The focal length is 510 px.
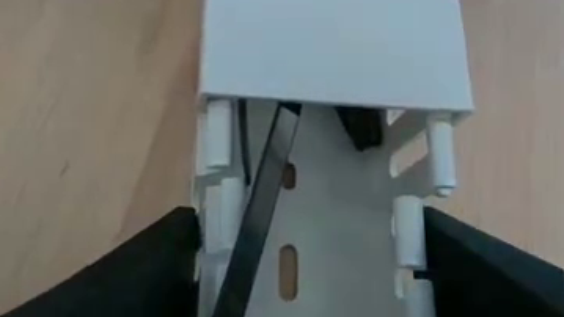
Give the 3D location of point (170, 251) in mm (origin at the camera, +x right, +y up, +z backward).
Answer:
(-19, -15, -83)

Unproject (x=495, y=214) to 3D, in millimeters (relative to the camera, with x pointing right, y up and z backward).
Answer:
(59, -15, -147)

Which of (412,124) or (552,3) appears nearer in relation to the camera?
(412,124)

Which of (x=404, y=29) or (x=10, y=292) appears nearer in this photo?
(x=404, y=29)

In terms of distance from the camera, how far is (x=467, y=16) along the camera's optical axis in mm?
165

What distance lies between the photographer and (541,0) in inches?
6.80

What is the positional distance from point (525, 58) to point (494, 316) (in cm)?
11.4

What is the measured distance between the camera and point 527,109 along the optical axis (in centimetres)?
15.9

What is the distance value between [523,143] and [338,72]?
9.2 centimetres

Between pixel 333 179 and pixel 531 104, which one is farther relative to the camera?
pixel 531 104

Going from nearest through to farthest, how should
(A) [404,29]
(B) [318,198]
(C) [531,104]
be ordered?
(A) [404,29] < (B) [318,198] < (C) [531,104]

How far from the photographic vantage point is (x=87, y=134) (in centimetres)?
13.0

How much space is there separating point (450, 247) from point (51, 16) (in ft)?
0.39

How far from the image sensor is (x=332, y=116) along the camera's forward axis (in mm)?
119

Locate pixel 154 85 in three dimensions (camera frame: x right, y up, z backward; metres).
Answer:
(-0.035, 0.020, -0.138)

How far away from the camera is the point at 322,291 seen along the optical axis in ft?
0.37

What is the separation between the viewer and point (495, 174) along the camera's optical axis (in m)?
0.15

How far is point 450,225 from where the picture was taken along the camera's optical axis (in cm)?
9.4

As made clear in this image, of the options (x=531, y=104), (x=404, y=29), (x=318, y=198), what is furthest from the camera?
(x=531, y=104)

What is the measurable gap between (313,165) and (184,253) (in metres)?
0.04

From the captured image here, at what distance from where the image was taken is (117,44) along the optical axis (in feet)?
0.46

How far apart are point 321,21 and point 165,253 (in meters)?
0.05
